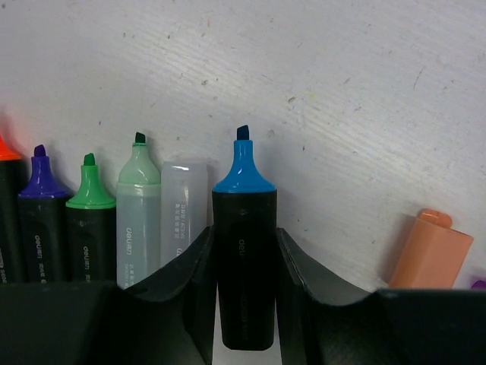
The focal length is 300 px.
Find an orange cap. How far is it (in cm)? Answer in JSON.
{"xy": [430, 249], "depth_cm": 12.7}
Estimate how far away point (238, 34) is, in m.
0.144
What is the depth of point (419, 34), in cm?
13.4
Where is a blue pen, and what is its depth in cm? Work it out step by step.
Position in the image: (243, 228)
Opposite edges: (242, 126), (248, 350)
Size in the image = sqrt((248 - 242)^2 + (350 - 126)^2) = 224 px
Actual size: about 9.8 cm
Distance = focal length * actual size / size in the image = 300 * 9.8 / 224 = 13.1 cm
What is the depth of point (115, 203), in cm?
15.8
